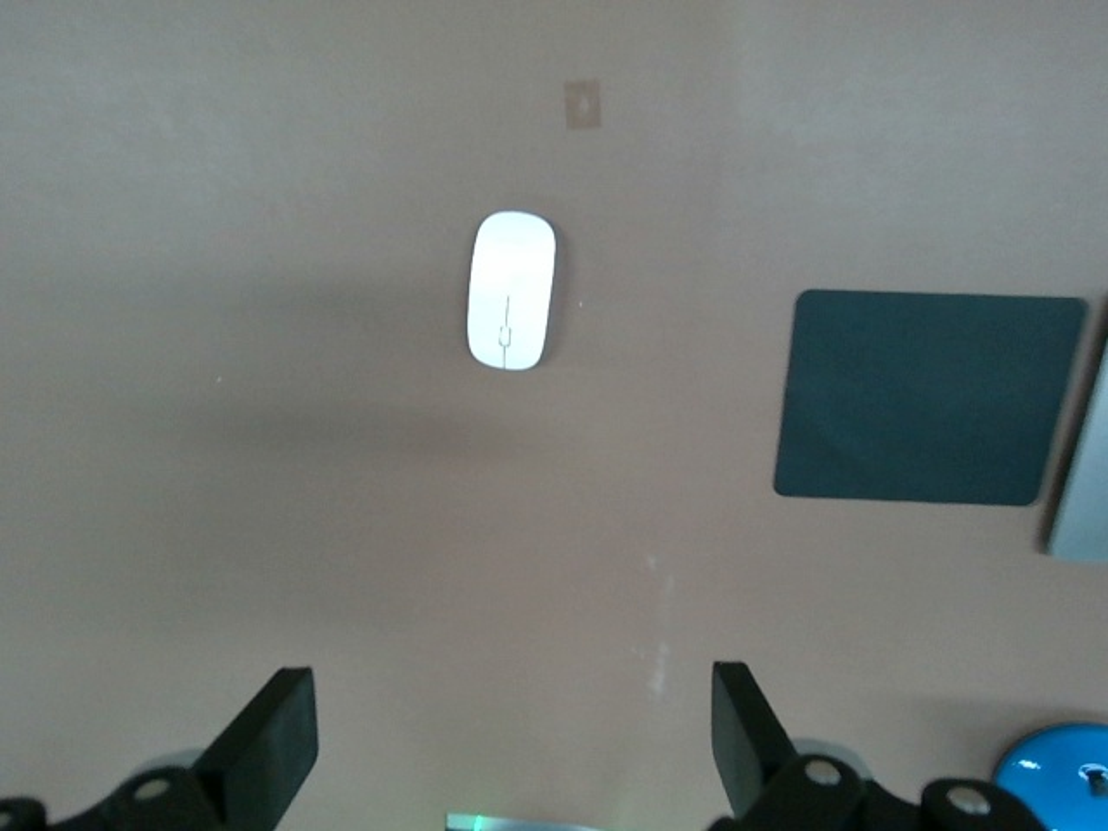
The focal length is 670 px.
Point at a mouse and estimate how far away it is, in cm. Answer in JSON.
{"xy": [513, 250], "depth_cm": 46.9}
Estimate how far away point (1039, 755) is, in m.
0.574
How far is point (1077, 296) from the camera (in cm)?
46.7
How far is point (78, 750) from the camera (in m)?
0.658
